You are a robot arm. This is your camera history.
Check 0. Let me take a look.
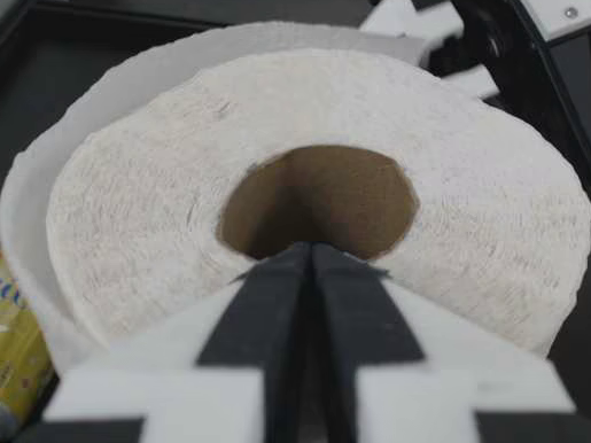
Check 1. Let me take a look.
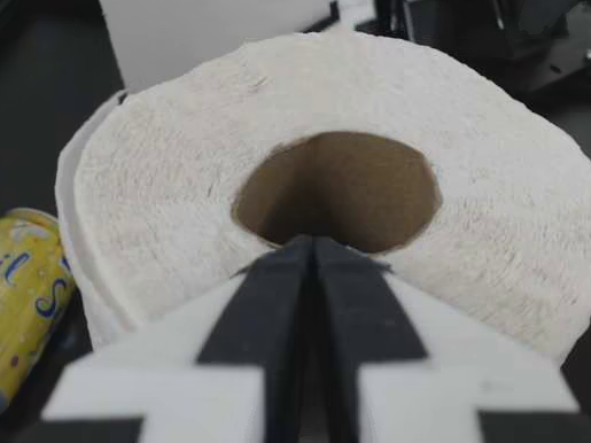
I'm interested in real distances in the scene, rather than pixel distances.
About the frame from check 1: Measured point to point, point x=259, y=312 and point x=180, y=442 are 2.4 centimetres apart.
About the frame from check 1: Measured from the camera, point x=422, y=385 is 6.5 centimetres away.
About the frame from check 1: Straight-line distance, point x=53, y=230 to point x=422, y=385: 27.0 centimetres.
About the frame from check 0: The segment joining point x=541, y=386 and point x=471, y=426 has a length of 0.9 centimetres.
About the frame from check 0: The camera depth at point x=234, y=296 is 8.8 centimetres.
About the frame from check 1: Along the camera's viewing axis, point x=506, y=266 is 12.4 centimetres out.
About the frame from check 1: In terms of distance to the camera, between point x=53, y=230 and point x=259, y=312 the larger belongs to point x=53, y=230.
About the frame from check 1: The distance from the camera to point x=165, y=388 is 6.6 centimetres.
